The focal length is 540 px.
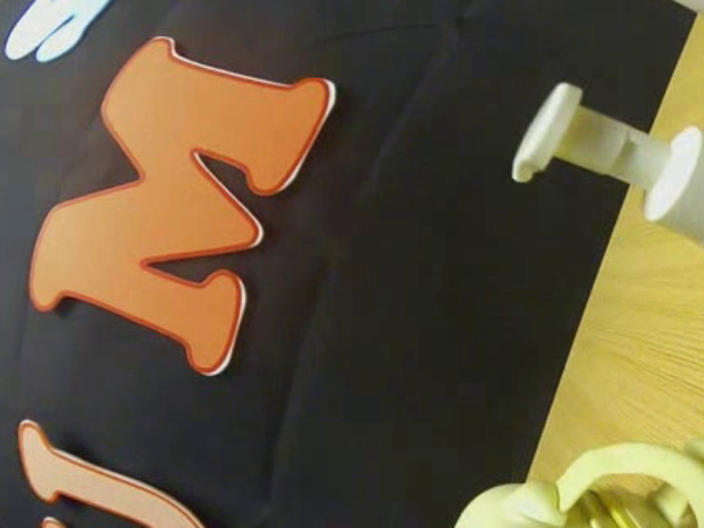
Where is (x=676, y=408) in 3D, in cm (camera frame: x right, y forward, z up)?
(20.3, 27.9, -10.6)

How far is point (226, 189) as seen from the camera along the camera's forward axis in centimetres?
61.9

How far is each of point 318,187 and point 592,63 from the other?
0.364 m

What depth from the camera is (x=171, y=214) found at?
2.045 feet

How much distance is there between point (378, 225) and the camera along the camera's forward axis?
0.603m

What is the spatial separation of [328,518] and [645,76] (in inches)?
28.20

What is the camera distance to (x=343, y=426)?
582 mm

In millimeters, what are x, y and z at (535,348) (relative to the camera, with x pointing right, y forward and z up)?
(209, 571, -110)

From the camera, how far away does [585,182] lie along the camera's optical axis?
22.86 inches

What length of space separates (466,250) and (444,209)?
0.059m

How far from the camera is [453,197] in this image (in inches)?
23.29

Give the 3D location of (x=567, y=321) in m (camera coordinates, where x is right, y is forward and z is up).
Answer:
(0.247, 0.568, -0.075)

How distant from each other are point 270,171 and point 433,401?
34.9 cm

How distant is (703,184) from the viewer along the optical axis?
0.136 m

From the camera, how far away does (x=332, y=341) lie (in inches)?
23.42

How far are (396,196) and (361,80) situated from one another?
167mm

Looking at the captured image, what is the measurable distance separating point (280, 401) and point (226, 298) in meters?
0.142

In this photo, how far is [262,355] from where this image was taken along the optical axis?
593mm
